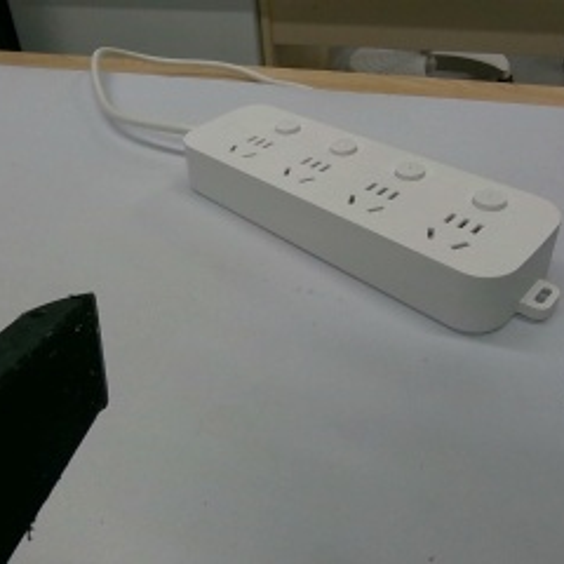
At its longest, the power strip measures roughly 20 cm.
